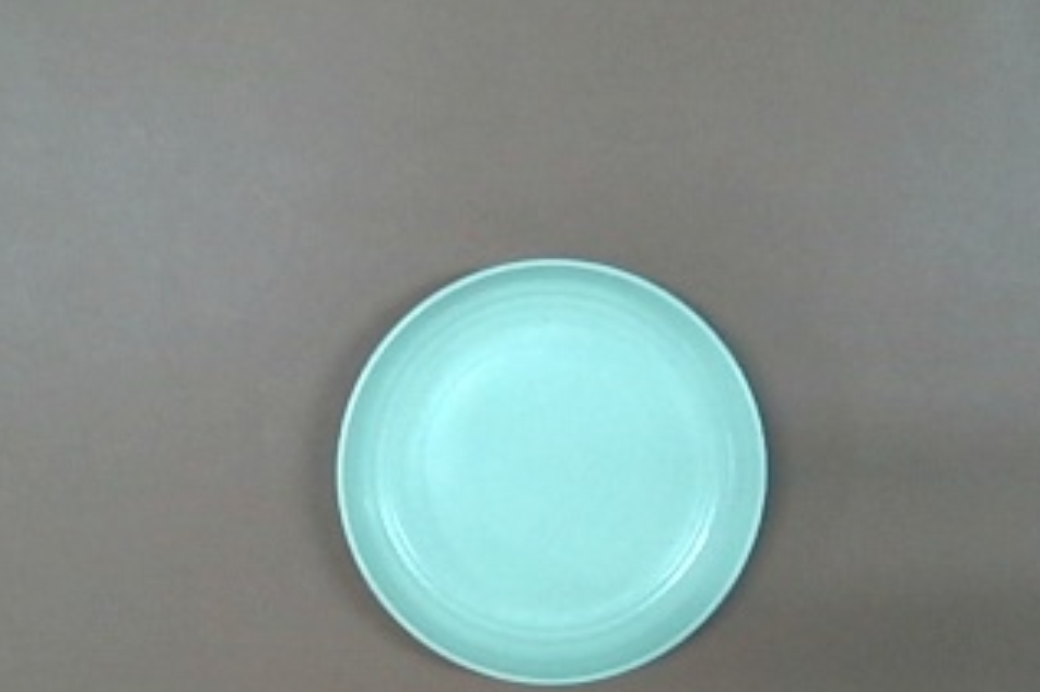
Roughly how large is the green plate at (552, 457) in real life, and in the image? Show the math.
Physical span ≈ 19.9 cm
Edge pixels: (339, 472), (766, 472)
Apparent span = 766 - 339 = 427 px
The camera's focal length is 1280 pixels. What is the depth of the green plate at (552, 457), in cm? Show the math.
Depth = focal length * physical span / apparent span = 1280 * 19.9 / 427 = 59.7 cm
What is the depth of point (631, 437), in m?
0.609
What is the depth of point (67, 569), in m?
0.630
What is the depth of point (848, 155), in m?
0.600
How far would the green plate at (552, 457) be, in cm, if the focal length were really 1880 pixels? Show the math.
Depth = focal length * physical span / apparent span = 1880 * 19.9 / 427 = 87.6 cm
